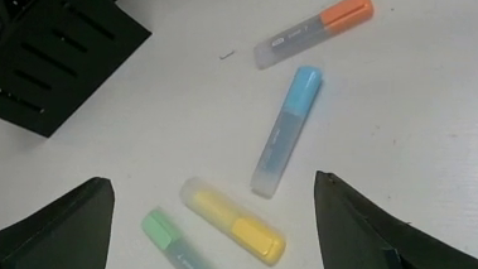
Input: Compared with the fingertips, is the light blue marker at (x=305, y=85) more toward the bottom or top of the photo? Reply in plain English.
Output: The light blue marker at (x=305, y=85) is nearer the top of the photo than the fingertips.
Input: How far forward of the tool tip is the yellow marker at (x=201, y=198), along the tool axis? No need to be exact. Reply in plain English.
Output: The yellow marker at (x=201, y=198): 159 millimeters.
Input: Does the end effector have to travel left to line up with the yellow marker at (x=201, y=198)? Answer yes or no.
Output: Yes
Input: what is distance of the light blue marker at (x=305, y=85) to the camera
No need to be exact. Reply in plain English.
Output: 438 millimeters from the camera.
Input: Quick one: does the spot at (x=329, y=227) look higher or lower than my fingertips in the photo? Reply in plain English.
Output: The spot at (x=329, y=227) is lower in the photo.
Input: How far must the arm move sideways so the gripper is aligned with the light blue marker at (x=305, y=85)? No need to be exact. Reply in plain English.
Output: Around 72 millimeters right.
